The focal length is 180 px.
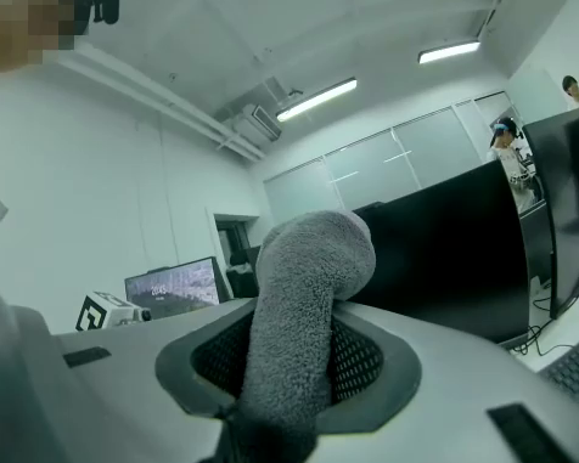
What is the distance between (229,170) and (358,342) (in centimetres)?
315.5

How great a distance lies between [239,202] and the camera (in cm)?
288.4

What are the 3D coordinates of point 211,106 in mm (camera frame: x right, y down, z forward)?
(-1239, -1928, 2349)

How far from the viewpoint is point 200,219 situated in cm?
204.7

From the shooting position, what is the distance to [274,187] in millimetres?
3252

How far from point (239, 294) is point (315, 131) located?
2794 millimetres

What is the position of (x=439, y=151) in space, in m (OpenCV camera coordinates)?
(2.351, -1.175, 2.228)

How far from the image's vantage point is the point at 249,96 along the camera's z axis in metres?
2.440

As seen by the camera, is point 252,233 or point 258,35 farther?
point 252,233

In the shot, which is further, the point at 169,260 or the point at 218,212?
the point at 218,212

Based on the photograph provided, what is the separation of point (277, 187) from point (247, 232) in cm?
103.8

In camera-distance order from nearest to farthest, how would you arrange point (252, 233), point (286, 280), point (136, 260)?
1. point (286, 280)
2. point (136, 260)
3. point (252, 233)

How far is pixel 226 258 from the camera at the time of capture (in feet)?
9.370

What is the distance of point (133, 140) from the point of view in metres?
1.375

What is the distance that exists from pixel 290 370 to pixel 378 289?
0.284 m

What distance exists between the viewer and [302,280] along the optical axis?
8.7 cm

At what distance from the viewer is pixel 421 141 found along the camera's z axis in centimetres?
231.4

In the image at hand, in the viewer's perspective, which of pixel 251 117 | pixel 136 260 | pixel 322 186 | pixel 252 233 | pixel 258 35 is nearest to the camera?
pixel 136 260

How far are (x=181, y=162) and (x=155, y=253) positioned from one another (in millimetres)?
1181

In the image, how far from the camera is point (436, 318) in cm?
25.9

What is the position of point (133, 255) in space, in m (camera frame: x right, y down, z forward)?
(-1.258, 0.232, 1.239)

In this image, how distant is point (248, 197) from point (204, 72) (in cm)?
209.1

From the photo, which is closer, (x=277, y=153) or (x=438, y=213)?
(x=438, y=213)
